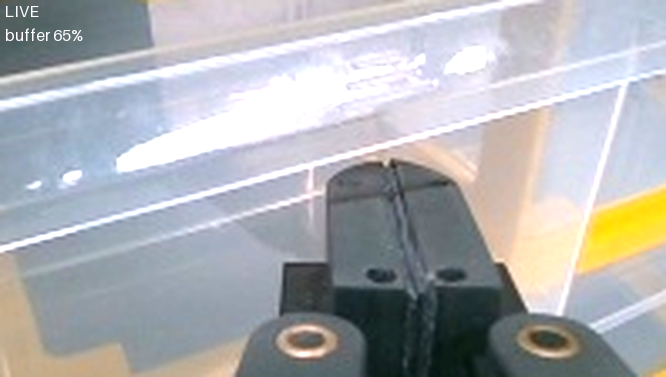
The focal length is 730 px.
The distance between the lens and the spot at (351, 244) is 91 millimeters.
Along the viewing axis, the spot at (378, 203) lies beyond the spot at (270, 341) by 34 millimeters.
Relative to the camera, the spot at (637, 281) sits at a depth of 200 millimeters.
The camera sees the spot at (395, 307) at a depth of 83 millimeters.
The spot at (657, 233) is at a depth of 196 millimeters.
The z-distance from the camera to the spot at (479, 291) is 82 millimeters.
